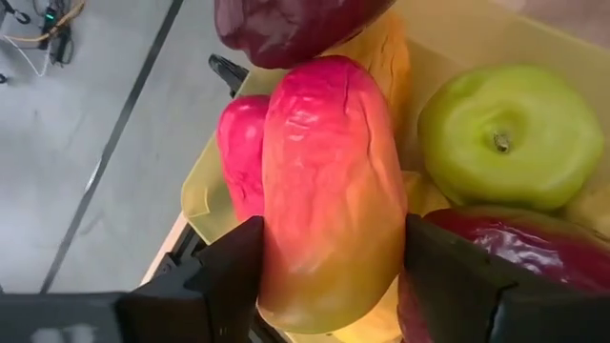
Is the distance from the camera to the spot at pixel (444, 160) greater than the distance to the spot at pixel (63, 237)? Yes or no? No.
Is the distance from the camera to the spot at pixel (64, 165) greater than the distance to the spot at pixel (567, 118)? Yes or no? Yes.
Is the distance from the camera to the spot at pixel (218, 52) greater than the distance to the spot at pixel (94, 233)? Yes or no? No.
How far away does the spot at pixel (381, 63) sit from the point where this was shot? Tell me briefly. Roughly 15 cm.
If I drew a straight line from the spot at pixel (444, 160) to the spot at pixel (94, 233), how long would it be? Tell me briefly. Looks like 219 cm.
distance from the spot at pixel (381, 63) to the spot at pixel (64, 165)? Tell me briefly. Roughly 246 cm.
